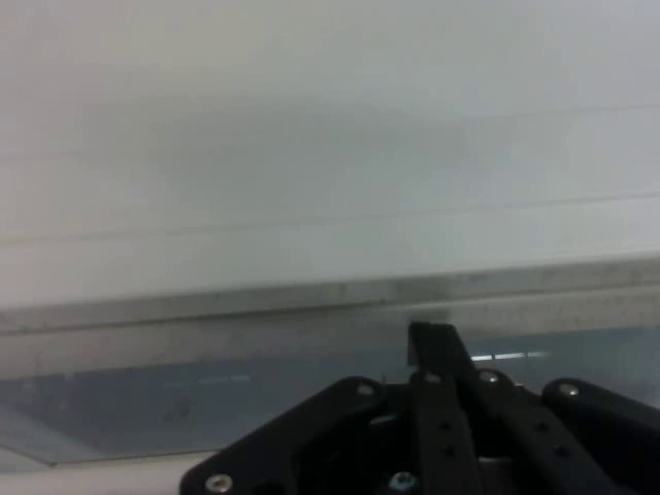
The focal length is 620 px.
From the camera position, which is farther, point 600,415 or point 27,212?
point 27,212

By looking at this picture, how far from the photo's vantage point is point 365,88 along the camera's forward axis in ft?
0.696

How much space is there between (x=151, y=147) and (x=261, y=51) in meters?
0.054

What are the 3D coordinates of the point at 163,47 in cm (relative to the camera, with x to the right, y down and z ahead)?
(-5.9, -7.1, 22.3)

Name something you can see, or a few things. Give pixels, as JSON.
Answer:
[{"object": "grey metal strip", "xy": [259, 309]}]

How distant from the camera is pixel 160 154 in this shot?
7.90 inches

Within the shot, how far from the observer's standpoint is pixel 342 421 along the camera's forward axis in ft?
0.397

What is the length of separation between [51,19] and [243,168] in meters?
0.101

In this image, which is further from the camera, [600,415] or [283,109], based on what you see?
[283,109]

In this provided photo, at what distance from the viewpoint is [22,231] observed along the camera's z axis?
0.611 feet

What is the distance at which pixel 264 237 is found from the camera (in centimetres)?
18.3

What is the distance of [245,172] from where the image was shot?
0.642ft

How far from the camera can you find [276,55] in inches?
8.66

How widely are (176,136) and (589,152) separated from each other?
131 millimetres

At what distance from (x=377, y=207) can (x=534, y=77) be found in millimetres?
76

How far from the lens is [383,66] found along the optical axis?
0.217m

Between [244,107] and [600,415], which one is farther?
[244,107]

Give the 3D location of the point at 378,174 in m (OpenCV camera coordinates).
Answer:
(0.015, -0.022, 0.193)
